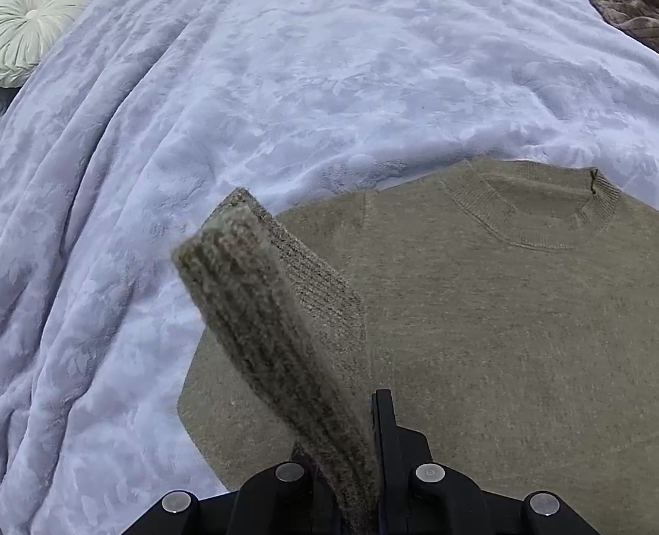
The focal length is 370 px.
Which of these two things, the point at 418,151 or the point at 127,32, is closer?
the point at 418,151

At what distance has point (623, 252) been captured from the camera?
10.02 inches

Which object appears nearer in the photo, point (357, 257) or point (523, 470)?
point (523, 470)

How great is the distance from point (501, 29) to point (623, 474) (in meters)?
0.54

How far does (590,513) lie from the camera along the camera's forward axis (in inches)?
7.25

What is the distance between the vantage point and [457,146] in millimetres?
313

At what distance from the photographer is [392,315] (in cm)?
28.2

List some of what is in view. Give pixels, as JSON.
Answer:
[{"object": "round white cushion", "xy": [25, 26]}]

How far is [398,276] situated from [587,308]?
16.5cm

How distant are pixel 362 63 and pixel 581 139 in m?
0.27

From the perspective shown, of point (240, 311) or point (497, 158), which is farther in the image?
point (497, 158)

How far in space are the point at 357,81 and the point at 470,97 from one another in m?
0.14

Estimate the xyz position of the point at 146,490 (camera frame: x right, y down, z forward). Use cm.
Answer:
(-17.7, 20.1, 26.3)

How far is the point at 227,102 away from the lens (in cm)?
41.6

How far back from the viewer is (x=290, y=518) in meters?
0.06

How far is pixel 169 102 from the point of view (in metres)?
0.46

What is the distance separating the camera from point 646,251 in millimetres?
248

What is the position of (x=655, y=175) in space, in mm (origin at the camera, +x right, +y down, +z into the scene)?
(333, -109, 258)
